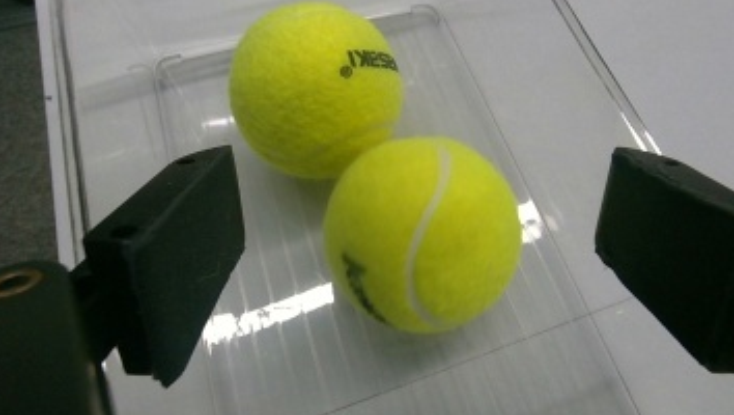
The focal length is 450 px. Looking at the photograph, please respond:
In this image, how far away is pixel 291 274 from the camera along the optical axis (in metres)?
0.19

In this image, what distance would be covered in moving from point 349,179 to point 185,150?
0.11 m

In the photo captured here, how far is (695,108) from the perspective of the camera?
22.5 cm

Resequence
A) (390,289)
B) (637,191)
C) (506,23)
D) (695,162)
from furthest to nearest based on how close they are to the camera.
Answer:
(506,23) → (695,162) → (390,289) → (637,191)

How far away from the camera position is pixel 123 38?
23.5 centimetres

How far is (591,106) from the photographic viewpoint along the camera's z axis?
0.22 m

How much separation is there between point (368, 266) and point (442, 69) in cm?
13.5

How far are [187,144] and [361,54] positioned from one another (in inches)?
4.15

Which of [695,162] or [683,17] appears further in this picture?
[683,17]

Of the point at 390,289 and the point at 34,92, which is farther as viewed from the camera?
the point at 34,92

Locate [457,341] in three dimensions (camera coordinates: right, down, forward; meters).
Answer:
(0.036, 0.053, 0.176)

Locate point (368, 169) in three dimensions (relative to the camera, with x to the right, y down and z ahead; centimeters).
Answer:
(0.1, -1.2, 14.1)

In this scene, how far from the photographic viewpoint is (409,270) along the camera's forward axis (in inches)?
5.21

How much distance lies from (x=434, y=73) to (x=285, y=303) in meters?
0.14

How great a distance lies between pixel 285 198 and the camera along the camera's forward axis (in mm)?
200

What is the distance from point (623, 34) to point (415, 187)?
195mm

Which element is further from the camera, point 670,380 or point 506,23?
point 506,23

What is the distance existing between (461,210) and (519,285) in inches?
2.89

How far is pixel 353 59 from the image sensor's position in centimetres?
15.1

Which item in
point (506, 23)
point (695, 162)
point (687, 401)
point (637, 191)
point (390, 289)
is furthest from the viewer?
point (506, 23)

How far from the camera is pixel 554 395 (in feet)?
0.56

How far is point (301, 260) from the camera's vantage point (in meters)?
0.19

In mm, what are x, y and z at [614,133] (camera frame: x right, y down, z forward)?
(124, -37, 217)
